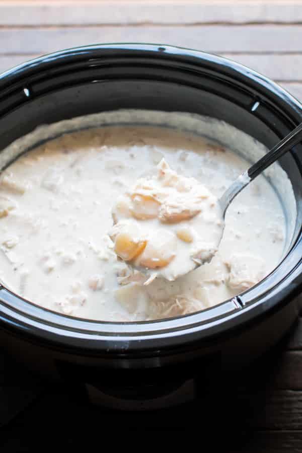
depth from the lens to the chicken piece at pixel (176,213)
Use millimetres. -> About 732 millimetres
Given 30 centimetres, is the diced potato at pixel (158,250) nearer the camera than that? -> Nope
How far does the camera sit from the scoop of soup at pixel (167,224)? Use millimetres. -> About 737 millimetres
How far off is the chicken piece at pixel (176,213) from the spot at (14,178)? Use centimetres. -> About 20.7 centimetres
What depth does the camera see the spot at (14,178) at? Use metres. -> About 0.870 metres
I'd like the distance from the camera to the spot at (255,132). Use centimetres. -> About 83.6 centimetres
